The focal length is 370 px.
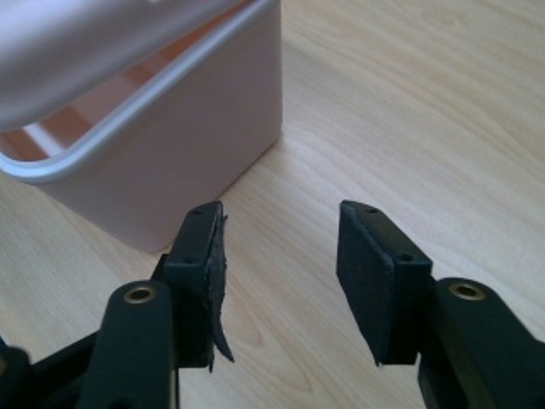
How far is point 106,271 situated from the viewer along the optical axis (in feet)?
0.838

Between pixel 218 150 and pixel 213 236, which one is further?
pixel 218 150

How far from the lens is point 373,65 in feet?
1.021

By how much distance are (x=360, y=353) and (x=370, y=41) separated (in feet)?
0.820

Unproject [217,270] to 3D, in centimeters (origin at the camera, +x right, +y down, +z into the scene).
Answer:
(-1.3, 1.5, 8.4)

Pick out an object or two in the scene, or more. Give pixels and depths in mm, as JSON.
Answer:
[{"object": "lid", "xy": [45, 51], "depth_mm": 110}]

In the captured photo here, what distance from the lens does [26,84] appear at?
11.2 cm

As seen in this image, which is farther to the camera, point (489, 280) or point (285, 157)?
point (285, 157)

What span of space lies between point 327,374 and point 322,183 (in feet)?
0.417

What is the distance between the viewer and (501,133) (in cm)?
28.0

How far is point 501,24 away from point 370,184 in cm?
19.0

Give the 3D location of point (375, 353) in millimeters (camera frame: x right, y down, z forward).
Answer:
(22, 32, 80)

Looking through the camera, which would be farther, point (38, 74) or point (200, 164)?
point (200, 164)

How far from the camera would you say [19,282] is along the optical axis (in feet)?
0.838

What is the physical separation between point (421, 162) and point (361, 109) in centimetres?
6.1

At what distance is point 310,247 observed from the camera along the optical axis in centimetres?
25.4

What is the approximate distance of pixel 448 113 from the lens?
0.290 meters

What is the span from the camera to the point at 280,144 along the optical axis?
0.287m
